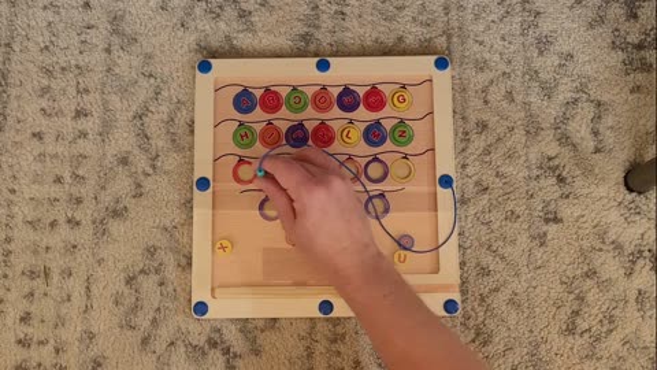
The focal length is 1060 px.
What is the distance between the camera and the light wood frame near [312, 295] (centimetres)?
About 119.5cm
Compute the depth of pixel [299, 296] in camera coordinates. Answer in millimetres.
About 1195mm
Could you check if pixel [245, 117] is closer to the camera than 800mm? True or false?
False
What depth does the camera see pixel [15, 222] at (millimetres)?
About 1218mm
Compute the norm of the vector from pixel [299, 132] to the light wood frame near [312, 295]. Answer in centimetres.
About 18.7cm
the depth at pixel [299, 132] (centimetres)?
About 122.1cm
